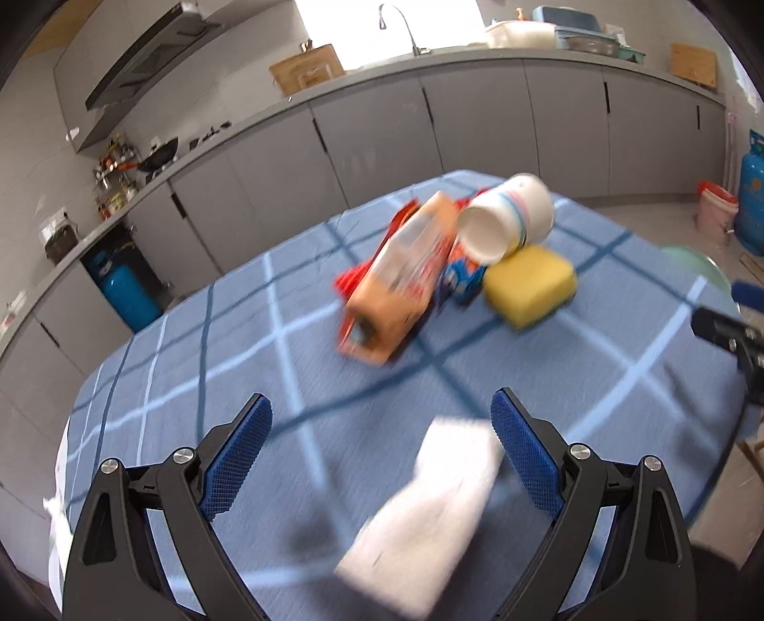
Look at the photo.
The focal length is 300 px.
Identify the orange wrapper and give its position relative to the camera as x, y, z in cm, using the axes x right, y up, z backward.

[1.8, 2.8, -22.8]

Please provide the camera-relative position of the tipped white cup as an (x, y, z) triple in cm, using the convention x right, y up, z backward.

[9.7, 7.5, -20.1]

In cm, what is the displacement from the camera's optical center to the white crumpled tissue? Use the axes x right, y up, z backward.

[2.3, -8.6, -11.0]

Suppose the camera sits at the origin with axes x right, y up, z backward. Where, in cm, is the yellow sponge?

[11.1, 2.3, -19.5]

